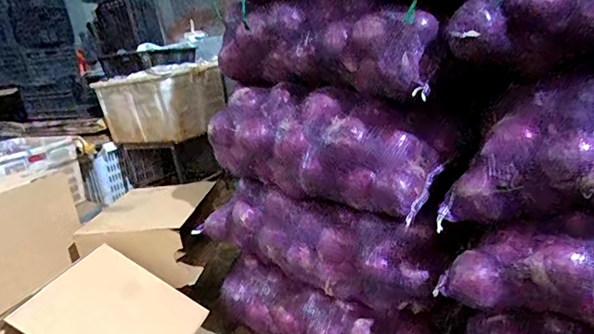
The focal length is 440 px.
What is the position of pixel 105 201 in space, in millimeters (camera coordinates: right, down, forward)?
(-990, 178, 2268)

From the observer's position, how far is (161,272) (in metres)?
1.192

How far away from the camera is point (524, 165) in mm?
685

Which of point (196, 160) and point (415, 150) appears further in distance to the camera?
point (196, 160)

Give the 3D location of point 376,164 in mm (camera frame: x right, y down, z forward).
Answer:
(148, -4, 815)

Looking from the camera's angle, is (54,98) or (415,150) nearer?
(415,150)

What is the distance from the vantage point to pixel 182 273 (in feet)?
3.948

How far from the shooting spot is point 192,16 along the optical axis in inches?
88.28

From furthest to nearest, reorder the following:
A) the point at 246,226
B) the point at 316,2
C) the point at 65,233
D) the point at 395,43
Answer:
the point at 65,233
the point at 246,226
the point at 316,2
the point at 395,43

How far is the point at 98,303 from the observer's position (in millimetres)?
1031

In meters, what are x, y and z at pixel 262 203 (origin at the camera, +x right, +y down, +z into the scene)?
(-0.085, 0.090, 1.083)

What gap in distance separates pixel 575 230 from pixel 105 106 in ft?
6.658

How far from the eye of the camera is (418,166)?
0.822m

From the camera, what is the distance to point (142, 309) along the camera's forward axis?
3.539 feet

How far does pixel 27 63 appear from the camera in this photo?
8.005ft

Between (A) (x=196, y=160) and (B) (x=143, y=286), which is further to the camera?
(A) (x=196, y=160)

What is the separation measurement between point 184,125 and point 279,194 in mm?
1063

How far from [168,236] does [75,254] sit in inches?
11.74

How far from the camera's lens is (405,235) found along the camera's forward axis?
879 millimetres

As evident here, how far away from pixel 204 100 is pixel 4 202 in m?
1.071

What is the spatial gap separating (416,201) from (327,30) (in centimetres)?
37.0

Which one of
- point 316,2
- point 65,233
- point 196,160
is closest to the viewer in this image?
point 316,2

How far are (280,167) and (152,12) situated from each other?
1.791 meters
